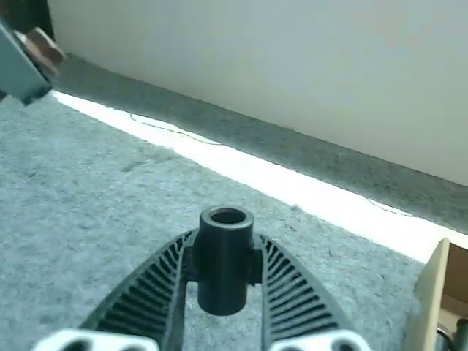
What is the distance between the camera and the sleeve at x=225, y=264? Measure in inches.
about 4.4 in
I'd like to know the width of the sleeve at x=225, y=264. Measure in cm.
about 2.1 cm
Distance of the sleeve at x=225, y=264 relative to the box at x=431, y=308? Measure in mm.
about 155 mm
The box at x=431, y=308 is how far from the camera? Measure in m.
about 0.198 m
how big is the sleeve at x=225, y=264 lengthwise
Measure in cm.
about 3.9 cm
